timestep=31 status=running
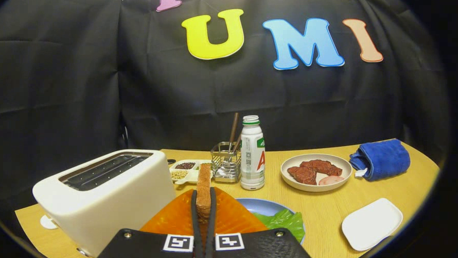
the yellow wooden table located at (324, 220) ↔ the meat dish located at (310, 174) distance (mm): 176
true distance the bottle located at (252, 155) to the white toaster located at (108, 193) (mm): 315
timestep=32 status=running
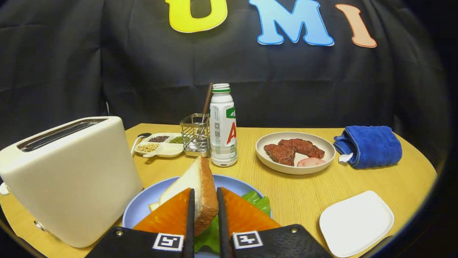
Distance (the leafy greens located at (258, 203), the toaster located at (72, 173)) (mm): 250
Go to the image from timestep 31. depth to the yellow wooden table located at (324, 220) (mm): 238
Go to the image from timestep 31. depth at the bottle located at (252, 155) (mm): 389
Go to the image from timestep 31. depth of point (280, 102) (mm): 696
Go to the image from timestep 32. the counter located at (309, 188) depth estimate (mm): 285
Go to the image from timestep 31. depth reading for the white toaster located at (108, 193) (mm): 129
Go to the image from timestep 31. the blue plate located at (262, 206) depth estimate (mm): 306
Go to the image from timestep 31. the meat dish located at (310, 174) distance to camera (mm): 400
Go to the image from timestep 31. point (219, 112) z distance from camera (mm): 754
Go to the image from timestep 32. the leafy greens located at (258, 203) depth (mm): 226
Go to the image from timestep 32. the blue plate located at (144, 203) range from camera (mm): 217
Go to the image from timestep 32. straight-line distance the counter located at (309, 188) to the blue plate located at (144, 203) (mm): 297
